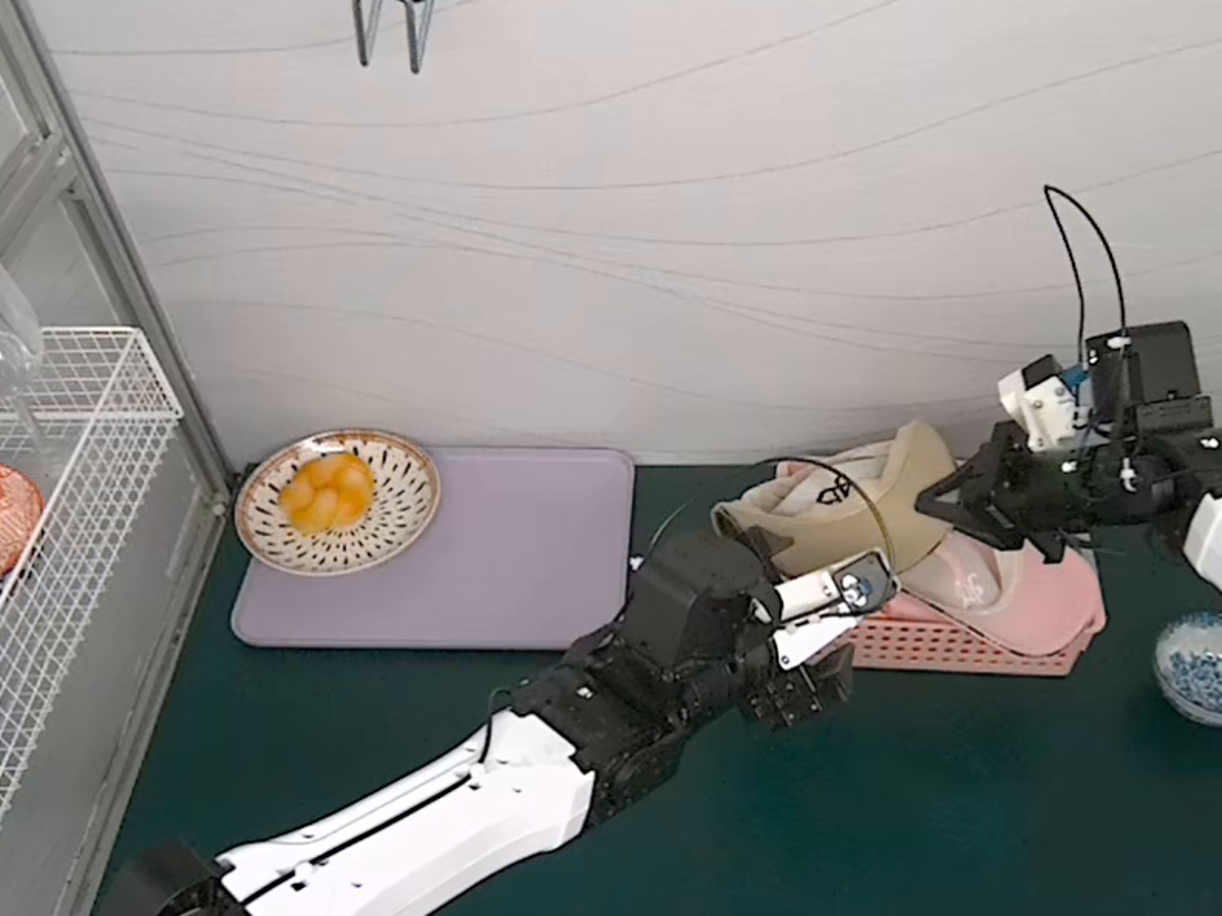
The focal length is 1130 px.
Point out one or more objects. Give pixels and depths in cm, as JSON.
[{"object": "patterned plate", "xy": [320, 507], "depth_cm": 114.9}, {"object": "yellow fruit pieces", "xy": [334, 491], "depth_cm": 115.9}]
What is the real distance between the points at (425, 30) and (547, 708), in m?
0.493
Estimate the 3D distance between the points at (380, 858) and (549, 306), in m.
0.718
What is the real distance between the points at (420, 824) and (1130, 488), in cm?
44.4
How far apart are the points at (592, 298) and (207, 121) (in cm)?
36.1
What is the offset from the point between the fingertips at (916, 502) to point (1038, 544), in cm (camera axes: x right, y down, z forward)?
7.6, 3.4, -6.7
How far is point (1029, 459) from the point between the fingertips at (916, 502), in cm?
11.4
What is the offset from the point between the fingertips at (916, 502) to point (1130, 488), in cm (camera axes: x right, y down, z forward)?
9.0, 0.4, -20.4
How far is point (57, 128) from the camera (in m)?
0.928
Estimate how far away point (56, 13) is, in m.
0.892
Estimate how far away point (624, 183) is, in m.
0.982
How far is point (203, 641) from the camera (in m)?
1.089
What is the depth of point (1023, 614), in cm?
100.7
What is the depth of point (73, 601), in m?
0.692
